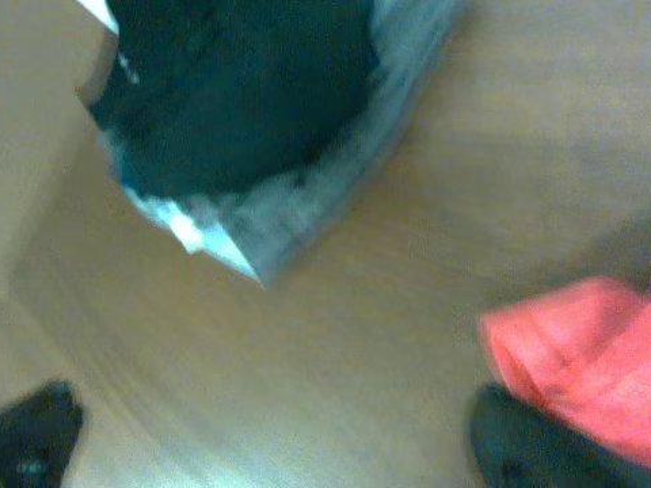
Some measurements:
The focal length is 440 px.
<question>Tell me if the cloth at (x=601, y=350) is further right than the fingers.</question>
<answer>yep</answer>
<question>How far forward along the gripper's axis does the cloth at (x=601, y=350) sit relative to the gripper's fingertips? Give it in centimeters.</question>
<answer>7.2 centimeters</answer>
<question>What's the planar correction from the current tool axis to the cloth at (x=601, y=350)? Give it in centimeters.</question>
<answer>13.3 centimeters right; 4.2 centimeters down</answer>
